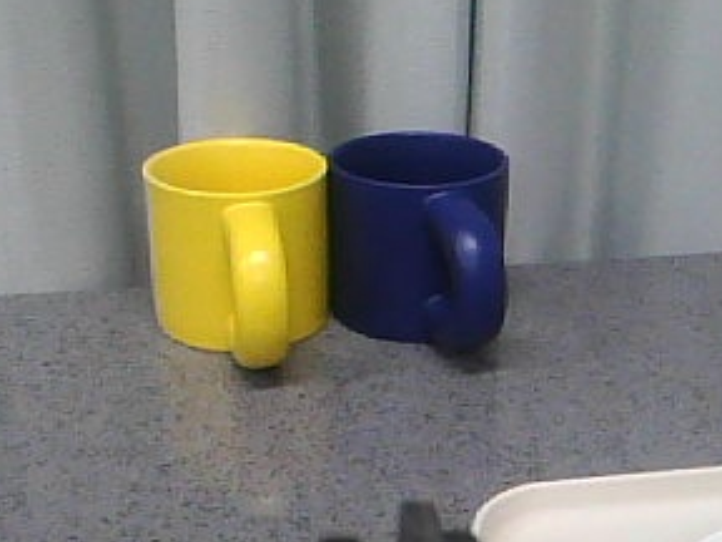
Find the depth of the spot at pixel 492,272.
54.5 centimeters
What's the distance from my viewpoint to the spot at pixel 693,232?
70.0 centimeters
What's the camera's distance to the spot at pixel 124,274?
67.8 centimeters
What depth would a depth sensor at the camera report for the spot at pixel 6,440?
51.8 centimeters
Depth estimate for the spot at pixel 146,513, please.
46.4 centimeters
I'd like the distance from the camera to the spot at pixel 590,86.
66.5 centimeters
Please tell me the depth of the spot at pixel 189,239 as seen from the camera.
57.1 centimeters
